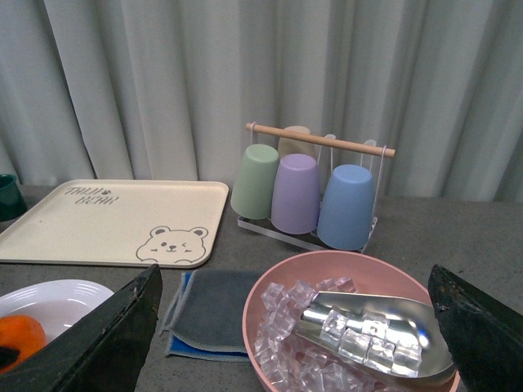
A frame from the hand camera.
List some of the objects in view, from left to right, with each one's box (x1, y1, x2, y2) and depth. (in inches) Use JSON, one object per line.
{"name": "beige bear tray", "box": [0, 180, 228, 269], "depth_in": 24.4}
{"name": "white plate", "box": [0, 279, 114, 342], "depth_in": 16.7}
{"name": "green cup", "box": [0, 174, 27, 221], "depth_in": 25.0}
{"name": "orange fruit", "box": [0, 315, 47, 374], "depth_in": 13.8}
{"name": "green cup", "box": [230, 144, 279, 220], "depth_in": 20.4}
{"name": "cup drying rack", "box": [237, 122, 396, 253], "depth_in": 21.8}
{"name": "pink bowl", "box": [242, 251, 460, 392], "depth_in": 15.2}
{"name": "clear ice cube", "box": [261, 283, 290, 311], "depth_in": 14.1}
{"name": "clear ice cube", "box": [265, 307, 296, 341], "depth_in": 13.0}
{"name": "purple cup", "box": [271, 154, 320, 234], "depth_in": 18.9}
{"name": "clear ice cube", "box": [288, 279, 318, 309], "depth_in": 14.3}
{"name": "clear ice cube", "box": [316, 278, 338, 292], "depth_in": 15.3}
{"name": "blue cup", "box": [317, 164, 374, 251], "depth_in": 17.4}
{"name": "clear ice cube", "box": [320, 309, 348, 346], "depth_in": 12.6}
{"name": "clear ice cube", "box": [335, 277, 357, 293], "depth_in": 15.0}
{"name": "clear ice cube", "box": [338, 329, 372, 363], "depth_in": 12.0}
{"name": "clear ice cube", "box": [362, 312, 390, 339], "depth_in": 12.4}
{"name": "clear ice cube", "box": [364, 337, 396, 373], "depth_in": 11.6}
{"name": "clear ice cube", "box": [391, 341, 422, 377], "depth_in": 11.2}

